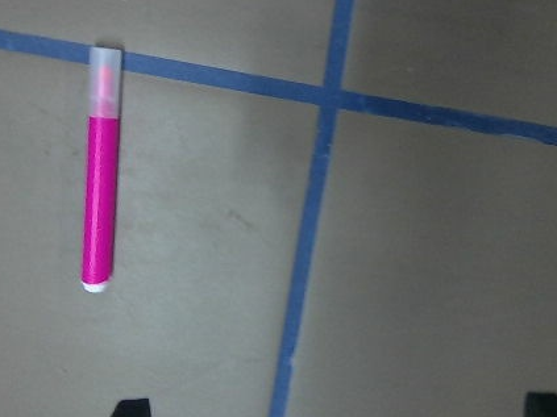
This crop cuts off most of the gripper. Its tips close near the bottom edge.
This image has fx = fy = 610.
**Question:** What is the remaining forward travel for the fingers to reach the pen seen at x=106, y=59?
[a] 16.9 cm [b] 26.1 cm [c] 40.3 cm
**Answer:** a

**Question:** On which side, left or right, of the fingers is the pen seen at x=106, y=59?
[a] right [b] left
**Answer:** b

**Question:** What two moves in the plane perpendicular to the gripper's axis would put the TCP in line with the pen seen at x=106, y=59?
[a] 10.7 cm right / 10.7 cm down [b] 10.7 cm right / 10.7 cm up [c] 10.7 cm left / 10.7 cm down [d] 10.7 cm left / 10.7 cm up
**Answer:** d

